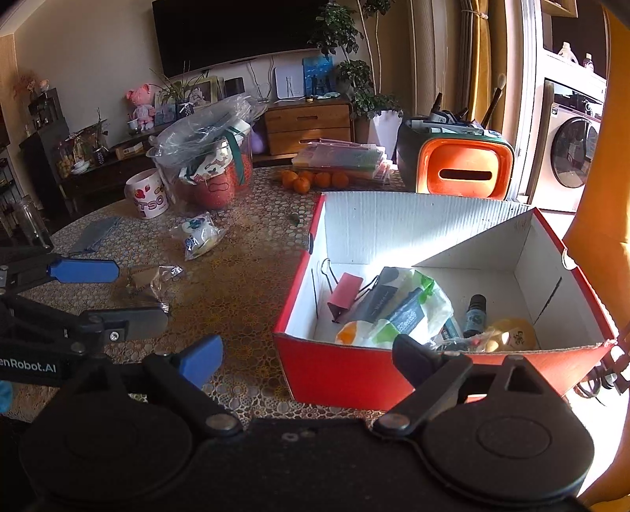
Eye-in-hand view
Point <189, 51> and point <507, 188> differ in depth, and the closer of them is point <507, 188>.
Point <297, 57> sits 1.60 m from the camera.
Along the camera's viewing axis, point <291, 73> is 1.68 m out.
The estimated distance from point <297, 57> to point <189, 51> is 0.76 m.
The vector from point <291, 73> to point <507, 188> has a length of 1.79 m.
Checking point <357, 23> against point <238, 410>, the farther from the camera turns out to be point <357, 23>.
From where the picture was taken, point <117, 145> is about 1.71 m away.
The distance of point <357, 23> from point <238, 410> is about 1.92 m.
